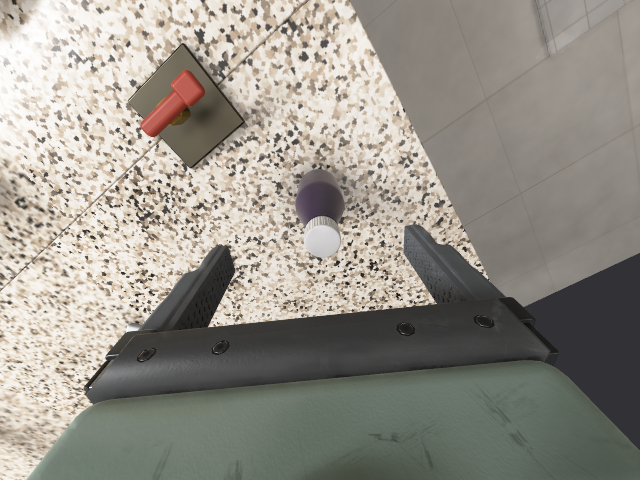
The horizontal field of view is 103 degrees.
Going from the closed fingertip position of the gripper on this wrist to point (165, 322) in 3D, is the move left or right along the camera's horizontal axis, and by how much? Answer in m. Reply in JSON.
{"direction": "left", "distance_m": 0.059}

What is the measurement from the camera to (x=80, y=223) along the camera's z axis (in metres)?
0.289

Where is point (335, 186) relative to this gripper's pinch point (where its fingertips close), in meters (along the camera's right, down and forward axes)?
(0.015, -0.052, 0.057)

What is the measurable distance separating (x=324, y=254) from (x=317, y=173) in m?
0.109

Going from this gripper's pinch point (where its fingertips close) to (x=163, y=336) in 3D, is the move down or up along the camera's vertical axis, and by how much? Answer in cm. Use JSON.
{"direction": "down", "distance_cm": 2.3}

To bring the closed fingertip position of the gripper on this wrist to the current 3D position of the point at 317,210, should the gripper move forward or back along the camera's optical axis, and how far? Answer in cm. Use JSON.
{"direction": "forward", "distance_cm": 2.0}

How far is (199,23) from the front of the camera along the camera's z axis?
214 millimetres

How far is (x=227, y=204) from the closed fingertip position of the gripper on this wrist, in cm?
16.4

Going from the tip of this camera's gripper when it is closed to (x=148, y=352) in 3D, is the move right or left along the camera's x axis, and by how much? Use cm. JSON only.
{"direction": "left", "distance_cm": 4.6}

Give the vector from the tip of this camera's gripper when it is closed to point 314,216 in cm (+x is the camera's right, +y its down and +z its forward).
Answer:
(-0.2, -2.2, 1.0)

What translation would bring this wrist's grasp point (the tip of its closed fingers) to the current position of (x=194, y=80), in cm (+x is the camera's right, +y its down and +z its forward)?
(-9.3, -12.6, 2.8)

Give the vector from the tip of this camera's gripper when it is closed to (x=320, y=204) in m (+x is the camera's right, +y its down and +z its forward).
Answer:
(0.002, -0.032, 0.025)

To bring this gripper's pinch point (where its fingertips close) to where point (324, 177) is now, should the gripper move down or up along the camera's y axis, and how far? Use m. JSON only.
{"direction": "up", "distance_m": 0.063}

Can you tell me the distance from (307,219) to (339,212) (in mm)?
30

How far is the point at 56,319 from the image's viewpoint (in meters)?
0.350

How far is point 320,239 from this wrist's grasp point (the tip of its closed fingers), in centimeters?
0.7

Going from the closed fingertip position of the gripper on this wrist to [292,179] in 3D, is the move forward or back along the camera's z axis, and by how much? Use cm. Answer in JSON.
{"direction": "forward", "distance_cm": 11.0}

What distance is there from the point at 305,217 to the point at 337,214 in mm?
25

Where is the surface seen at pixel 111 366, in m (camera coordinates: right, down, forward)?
(-0.056, 0.034, 0.068)

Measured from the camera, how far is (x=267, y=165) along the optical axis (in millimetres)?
266
